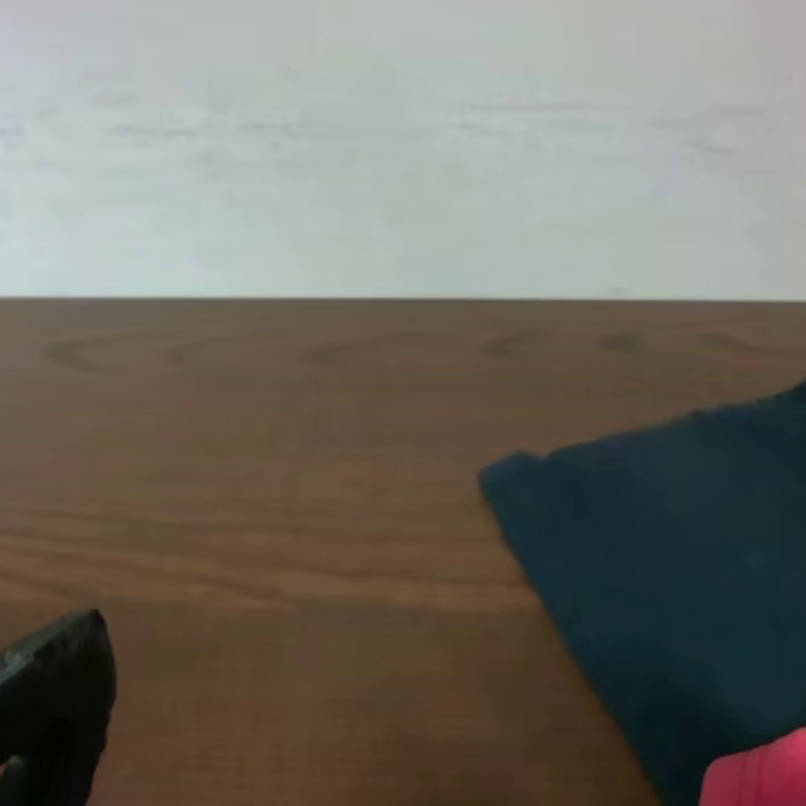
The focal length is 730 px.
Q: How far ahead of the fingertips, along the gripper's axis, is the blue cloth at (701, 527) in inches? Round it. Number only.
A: 9
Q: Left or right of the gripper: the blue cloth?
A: right
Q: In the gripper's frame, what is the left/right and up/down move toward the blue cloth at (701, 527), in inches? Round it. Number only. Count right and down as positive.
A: 5, 5
